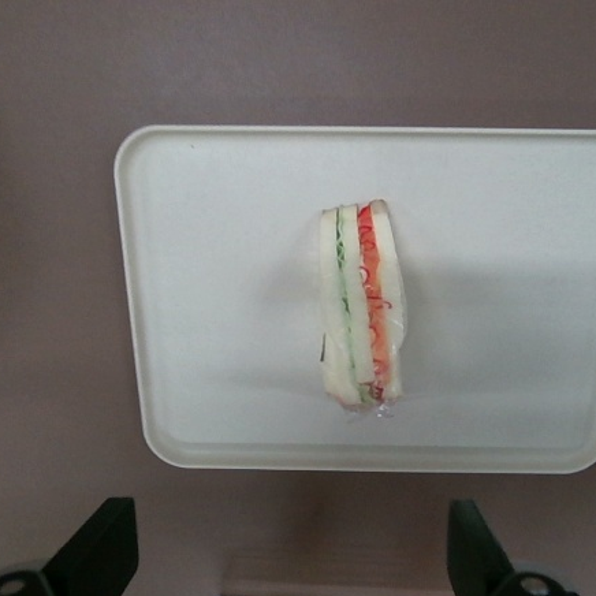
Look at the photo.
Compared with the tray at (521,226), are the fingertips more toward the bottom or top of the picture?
bottom

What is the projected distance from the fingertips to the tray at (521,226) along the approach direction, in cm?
23.5

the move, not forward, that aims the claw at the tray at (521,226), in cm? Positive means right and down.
(14.7, -9.3)

